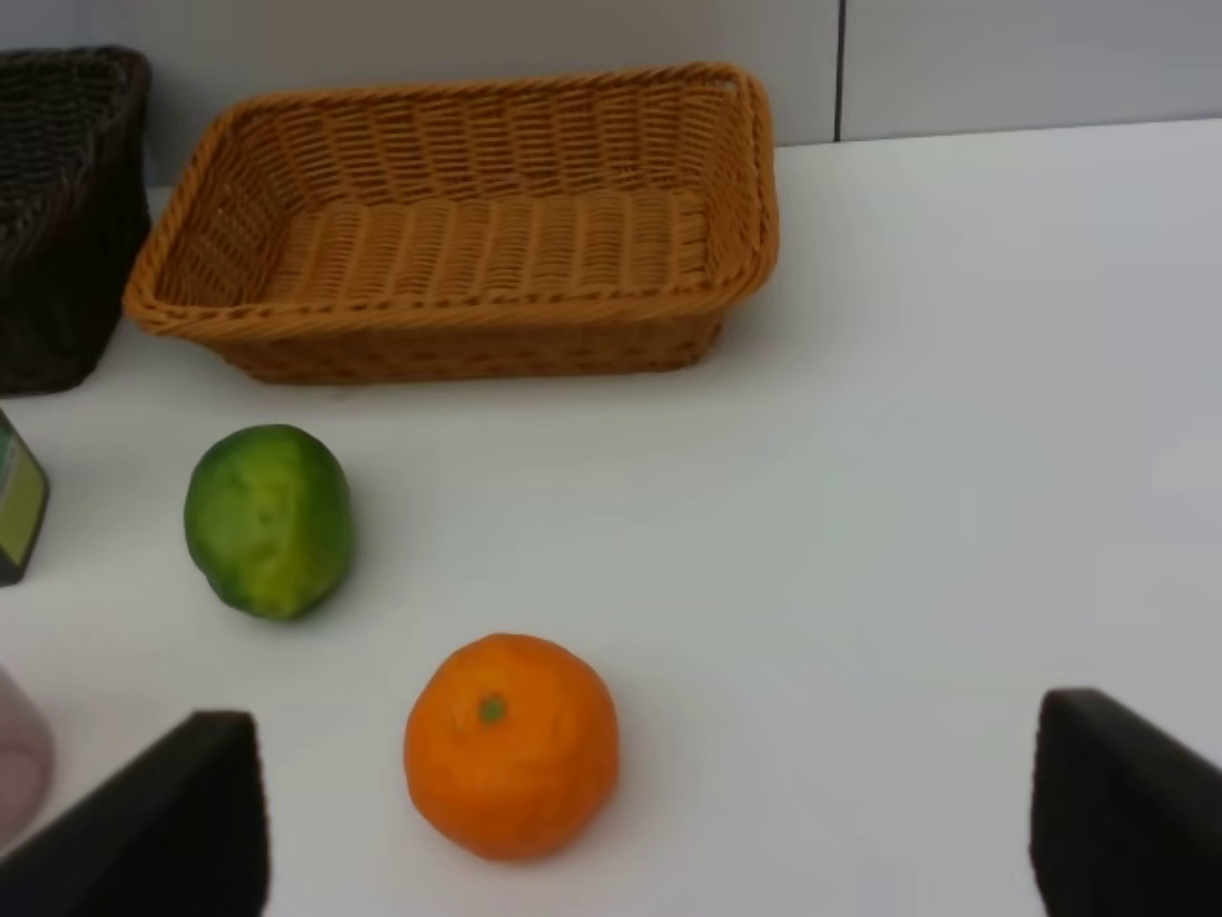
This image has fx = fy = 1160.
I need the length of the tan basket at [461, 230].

29.7 centimeters end to end.

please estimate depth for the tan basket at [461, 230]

It's about 65.4 centimeters away.

